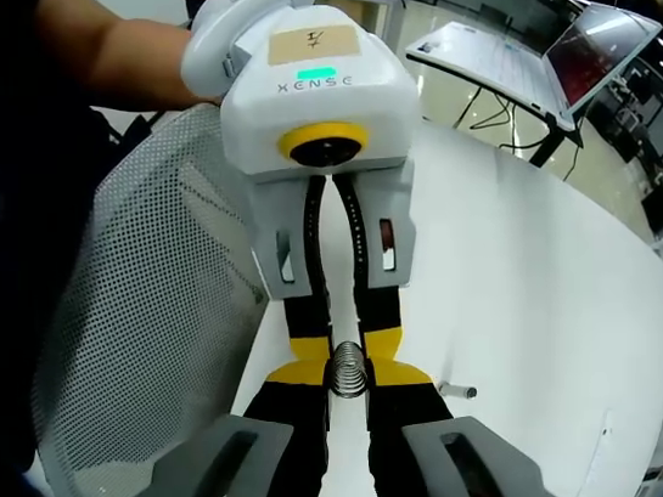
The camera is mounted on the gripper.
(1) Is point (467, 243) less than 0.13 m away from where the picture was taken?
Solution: Nope.
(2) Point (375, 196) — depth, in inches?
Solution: Approximately 4.7 in.
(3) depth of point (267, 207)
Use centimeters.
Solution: Approximately 11.8 cm.
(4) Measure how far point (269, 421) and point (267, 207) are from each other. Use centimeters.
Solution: Approximately 9.0 cm.
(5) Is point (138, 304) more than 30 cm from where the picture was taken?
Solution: Nope.
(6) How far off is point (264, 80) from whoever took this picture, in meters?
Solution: Approximately 0.056 m.
